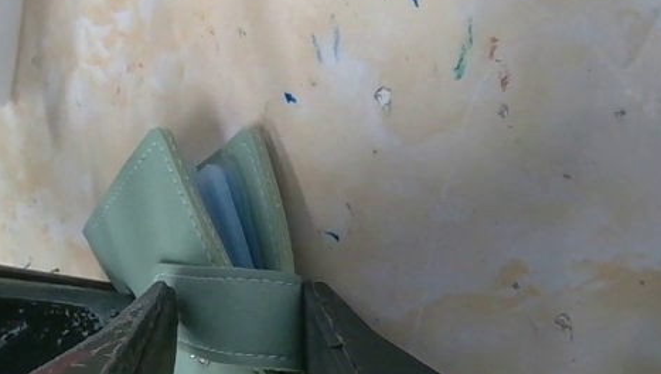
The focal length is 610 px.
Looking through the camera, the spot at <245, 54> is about 6.1 inches away.
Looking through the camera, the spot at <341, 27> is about 5.4 inches away.
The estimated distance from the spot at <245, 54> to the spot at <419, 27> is 1.9 inches.
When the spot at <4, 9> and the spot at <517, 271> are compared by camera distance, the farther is the spot at <4, 9>.
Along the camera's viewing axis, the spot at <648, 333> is 4.3 inches out.
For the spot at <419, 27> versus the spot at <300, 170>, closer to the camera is the spot at <419, 27>.
